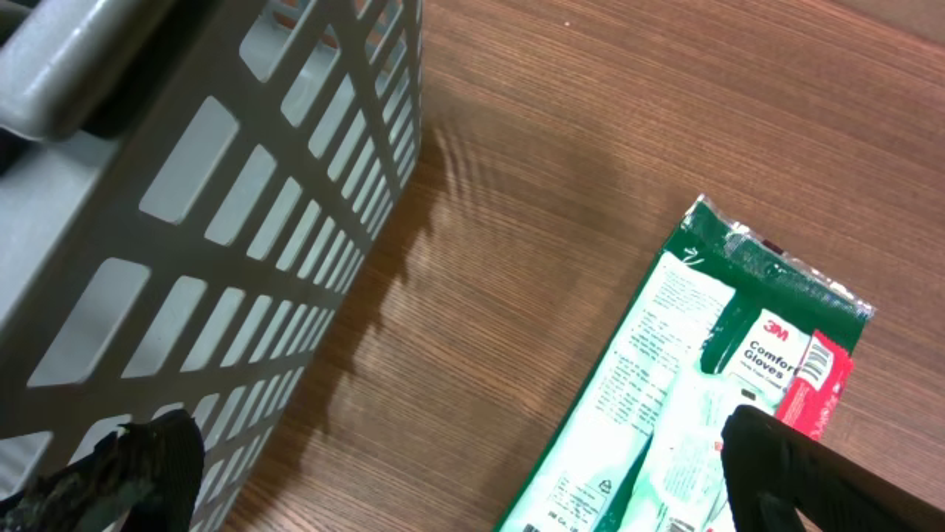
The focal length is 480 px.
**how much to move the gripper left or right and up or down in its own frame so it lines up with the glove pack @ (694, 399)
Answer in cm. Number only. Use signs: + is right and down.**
(+12.9, +12.0)

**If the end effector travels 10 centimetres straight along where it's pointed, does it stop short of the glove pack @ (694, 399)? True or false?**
true

